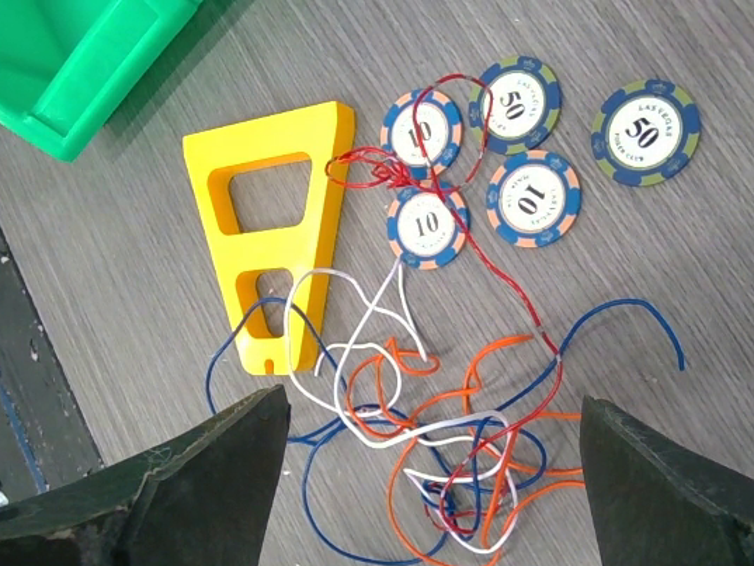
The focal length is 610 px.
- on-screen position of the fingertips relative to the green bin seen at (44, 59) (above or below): below
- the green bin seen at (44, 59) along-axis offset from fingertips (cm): 27
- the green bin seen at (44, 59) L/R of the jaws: left
